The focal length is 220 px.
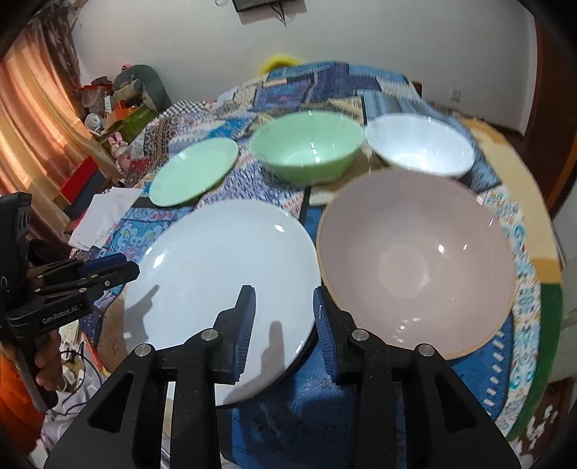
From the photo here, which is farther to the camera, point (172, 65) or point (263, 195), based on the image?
point (172, 65)

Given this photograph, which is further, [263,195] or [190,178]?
[190,178]

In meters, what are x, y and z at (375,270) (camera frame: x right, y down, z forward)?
(0.077, 0.025, 0.171)

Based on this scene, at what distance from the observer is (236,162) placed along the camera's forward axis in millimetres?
337

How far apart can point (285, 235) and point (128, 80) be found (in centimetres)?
188.7

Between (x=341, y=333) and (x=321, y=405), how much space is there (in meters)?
0.082

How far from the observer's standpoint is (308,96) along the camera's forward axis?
51.8 centimetres

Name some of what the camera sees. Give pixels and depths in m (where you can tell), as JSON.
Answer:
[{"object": "pink bowl", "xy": [414, 263], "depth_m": 0.167}, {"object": "dark plate", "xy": [289, 368]}]

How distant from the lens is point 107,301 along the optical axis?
0.232 meters

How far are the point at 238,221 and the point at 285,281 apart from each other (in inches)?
3.30

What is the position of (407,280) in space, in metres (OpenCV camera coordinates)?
(0.103, 0.034, 0.161)

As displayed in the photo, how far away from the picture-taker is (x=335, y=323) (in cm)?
8.4

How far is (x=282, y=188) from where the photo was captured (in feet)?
0.844

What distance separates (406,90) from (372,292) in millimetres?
625

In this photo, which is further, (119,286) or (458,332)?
(119,286)

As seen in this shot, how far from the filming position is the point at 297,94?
0.539 meters

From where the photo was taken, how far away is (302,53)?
1.050m

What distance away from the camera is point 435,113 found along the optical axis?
13.58 inches
